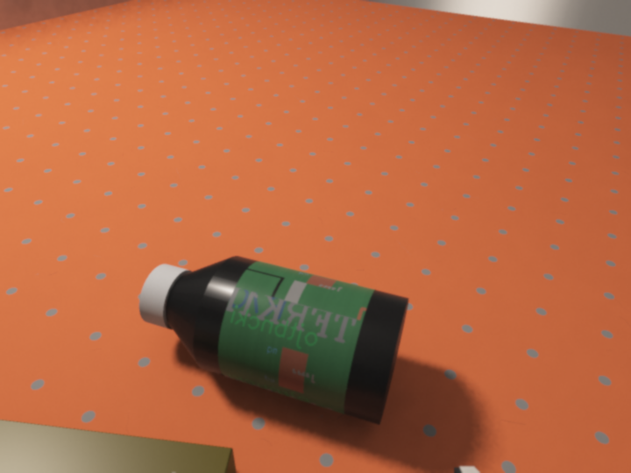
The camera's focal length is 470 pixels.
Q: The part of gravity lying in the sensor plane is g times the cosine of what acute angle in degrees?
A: 37 deg
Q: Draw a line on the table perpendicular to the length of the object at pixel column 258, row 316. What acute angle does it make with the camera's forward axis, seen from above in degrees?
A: 19 deg
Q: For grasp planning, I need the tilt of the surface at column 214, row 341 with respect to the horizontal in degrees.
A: 66 deg
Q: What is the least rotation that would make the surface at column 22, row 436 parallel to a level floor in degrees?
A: 0 deg
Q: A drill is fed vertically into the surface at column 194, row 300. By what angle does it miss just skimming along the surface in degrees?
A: 44 deg
